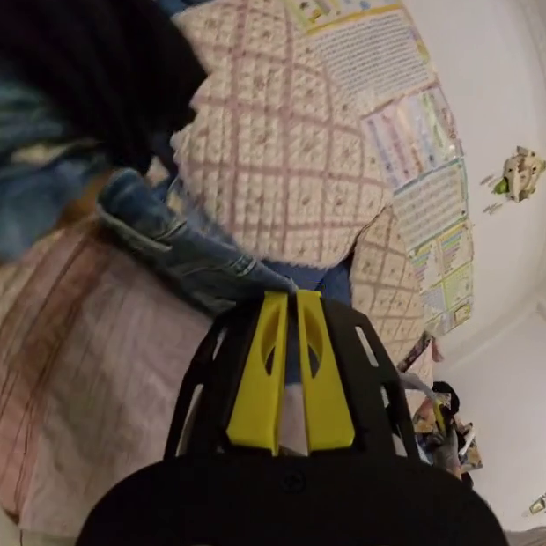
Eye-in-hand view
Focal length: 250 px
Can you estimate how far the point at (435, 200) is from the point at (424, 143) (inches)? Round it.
~18 in
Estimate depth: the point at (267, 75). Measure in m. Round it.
~0.69 m
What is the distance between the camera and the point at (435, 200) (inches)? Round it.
~62 in
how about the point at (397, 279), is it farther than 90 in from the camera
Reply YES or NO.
NO
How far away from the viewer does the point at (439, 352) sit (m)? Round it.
~2.20 m
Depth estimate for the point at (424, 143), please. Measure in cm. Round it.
~134 cm
